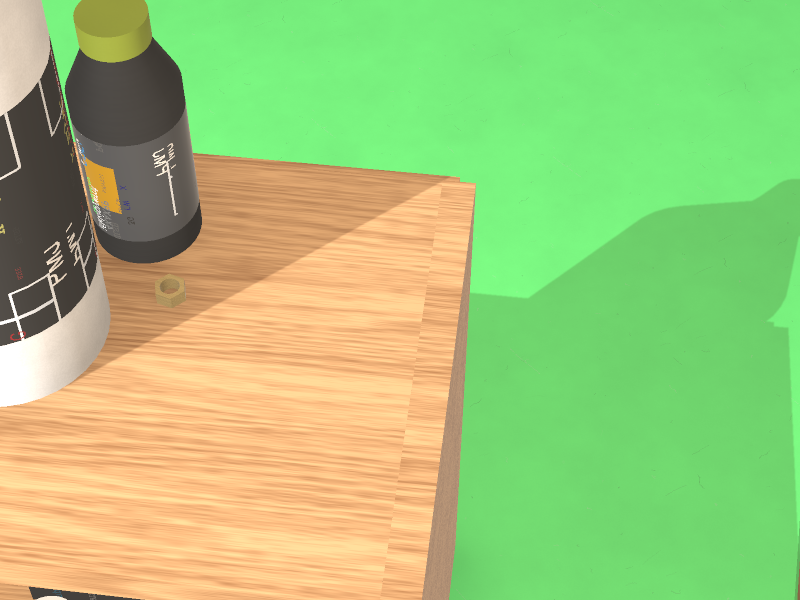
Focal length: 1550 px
**How far from the bottle at (132, 134) is the nut at (169, 284), in m?**
0.080 m.

**In this picture, how far from the camera is the bottle at (132, 134), in m?**
0.641 m.

**If you measured from the camera, would the spot at pixel (655, 400) or the spot at pixel (106, 207) be closer?**
The spot at pixel (106, 207).

**Can you tell how far the nut at (169, 284) is from the camera, in m?**
0.691 m.

**What's the depth of the spot at pixel (210, 521) in this frame, in m?**
0.616 m.

**Where along the depth axis is the spot at pixel (187, 177), counting from the camera, in m?**
0.681 m.

**Which is farther from the spot the photo was taken from, the spot at pixel (212, 291) or the spot at pixel (207, 52)?**
The spot at pixel (207, 52).

